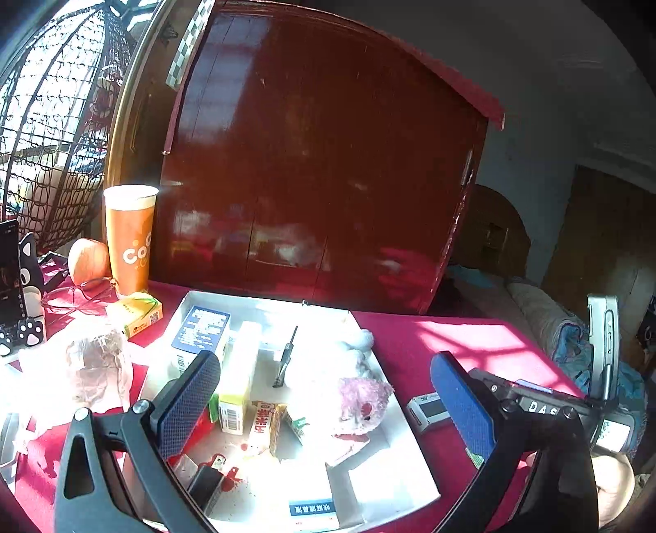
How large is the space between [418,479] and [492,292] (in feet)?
6.19

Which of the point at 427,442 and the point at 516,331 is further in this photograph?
the point at 516,331

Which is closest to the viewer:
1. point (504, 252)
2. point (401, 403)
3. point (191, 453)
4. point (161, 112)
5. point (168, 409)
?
point (168, 409)

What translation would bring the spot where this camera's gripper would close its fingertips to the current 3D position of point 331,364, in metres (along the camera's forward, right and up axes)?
(0.133, 0.007, -0.060)

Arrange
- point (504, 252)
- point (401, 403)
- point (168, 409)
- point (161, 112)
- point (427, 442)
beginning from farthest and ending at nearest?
point (504, 252), point (161, 112), point (401, 403), point (427, 442), point (168, 409)

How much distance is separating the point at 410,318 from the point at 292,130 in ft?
1.40

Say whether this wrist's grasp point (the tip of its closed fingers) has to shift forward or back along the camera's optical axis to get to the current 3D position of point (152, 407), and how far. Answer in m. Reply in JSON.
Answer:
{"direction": "back", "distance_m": 0.068}

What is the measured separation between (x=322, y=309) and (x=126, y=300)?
302 mm

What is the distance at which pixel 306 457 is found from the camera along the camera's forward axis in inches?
7.77

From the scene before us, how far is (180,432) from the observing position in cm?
6.6

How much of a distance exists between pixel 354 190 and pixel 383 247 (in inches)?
4.61

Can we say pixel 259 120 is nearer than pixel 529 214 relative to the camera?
Yes

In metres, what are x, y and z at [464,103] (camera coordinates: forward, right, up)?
(0.344, 0.265, 0.334)

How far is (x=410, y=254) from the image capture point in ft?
1.53

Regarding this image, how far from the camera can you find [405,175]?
39.8 cm

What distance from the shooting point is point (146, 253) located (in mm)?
313

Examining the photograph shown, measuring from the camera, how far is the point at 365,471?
195 mm

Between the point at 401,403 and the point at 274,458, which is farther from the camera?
the point at 401,403

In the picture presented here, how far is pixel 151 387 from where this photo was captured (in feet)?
0.61

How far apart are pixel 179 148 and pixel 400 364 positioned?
0.49m

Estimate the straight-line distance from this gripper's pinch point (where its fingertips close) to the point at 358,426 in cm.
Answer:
10.9

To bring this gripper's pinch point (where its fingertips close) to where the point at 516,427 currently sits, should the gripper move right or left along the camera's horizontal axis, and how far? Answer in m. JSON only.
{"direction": "right", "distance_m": 0.062}

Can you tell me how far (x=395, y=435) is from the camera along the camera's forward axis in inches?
8.90

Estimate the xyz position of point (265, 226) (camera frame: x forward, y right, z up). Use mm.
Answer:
(393, -98, 82)

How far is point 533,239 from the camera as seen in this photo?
7.593 feet

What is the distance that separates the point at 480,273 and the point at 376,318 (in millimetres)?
2035

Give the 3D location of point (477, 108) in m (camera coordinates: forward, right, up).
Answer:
(0.339, 0.291, 0.326)
